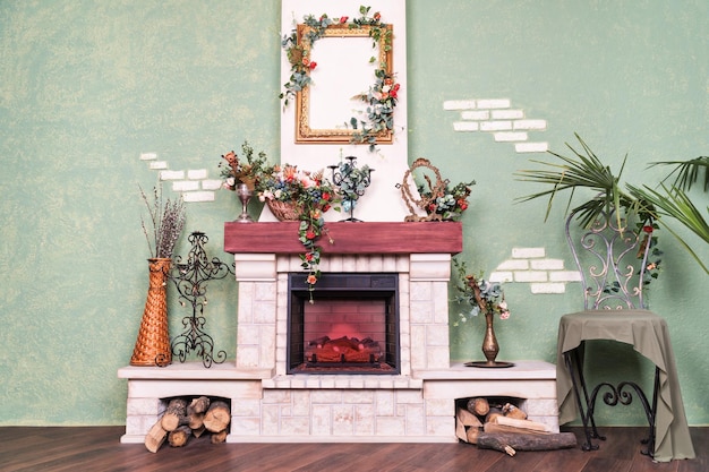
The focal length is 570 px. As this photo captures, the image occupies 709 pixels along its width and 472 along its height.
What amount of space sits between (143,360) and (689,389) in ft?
10.3

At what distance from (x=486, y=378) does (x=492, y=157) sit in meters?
1.40

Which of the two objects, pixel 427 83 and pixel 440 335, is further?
pixel 427 83

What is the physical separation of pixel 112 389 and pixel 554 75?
333 centimetres

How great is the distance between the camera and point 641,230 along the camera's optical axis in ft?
10.6

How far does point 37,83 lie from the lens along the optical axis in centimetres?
364

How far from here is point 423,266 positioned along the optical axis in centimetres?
308

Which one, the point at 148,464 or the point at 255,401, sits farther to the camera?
the point at 255,401

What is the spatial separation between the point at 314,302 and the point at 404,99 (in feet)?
4.38

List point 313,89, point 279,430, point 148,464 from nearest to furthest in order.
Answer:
point 148,464 < point 279,430 < point 313,89

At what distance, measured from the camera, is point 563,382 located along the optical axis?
9.58 ft

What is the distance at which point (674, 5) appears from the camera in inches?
145

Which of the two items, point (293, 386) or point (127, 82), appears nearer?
point (293, 386)

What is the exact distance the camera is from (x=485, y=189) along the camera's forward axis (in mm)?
3561

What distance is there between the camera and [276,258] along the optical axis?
3111 millimetres

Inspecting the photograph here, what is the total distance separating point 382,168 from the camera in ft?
11.1

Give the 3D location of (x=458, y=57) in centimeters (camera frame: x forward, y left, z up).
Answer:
(367, -66, 115)

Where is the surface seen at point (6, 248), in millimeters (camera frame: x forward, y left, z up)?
(3508, 2134, -76)

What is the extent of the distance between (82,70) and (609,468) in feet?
12.1

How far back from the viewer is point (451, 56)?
3.67 meters

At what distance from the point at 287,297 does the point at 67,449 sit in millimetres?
1278

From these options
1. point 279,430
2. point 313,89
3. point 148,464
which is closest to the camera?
point 148,464

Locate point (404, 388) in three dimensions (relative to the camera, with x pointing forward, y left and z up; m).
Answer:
(2.94, -0.26, -0.79)
